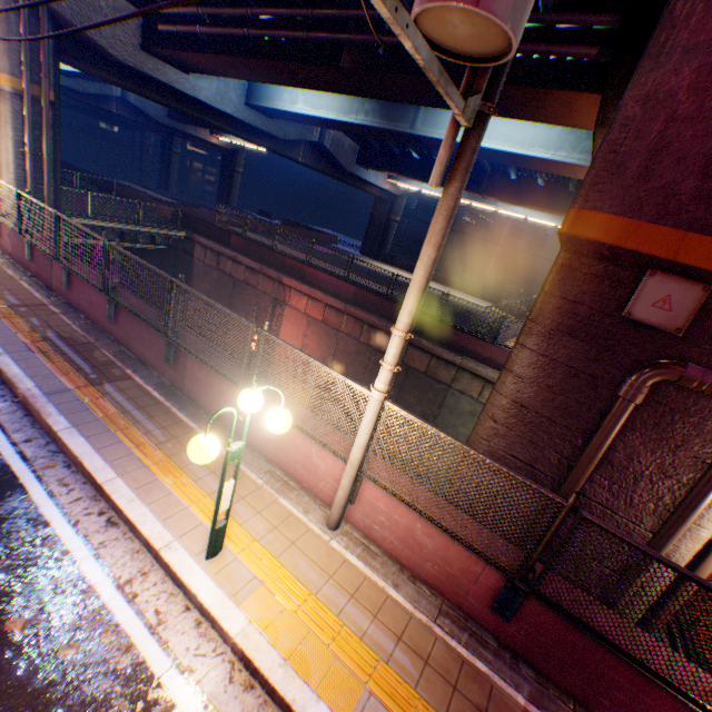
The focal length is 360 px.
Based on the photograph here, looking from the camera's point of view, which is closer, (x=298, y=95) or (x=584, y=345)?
(x=584, y=345)

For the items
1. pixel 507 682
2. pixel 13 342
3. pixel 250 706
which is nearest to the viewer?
pixel 250 706

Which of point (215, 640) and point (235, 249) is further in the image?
point (235, 249)

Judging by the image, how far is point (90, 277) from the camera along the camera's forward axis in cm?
871

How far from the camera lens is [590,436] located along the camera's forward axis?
4.83 metres

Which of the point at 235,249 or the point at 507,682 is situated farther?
the point at 235,249

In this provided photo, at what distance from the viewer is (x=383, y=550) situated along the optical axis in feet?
16.8

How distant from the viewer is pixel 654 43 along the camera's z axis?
394 centimetres

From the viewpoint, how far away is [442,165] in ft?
11.3

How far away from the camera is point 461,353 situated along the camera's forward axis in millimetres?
14922

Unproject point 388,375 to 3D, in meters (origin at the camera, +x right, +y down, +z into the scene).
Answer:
(0.40, 0.23, 4.29)

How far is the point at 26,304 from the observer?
28.5ft

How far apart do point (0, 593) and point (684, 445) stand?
774 cm

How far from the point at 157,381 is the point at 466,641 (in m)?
6.84

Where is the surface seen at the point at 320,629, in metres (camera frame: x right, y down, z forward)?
(-0.39, 3.05, 3.98)

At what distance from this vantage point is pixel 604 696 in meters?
3.85

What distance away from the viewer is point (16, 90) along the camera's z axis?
12.8 meters

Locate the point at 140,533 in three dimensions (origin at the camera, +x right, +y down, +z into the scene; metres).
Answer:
(-2.68, 2.21, 4.43)

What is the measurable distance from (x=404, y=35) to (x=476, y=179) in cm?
2541

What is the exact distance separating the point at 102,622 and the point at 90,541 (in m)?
1.05

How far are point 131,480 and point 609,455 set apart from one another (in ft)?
21.5

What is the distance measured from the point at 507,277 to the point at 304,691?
48184 mm

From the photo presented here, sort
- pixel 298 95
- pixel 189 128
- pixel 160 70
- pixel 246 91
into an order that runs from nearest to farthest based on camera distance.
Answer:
1. pixel 160 70
2. pixel 298 95
3. pixel 246 91
4. pixel 189 128
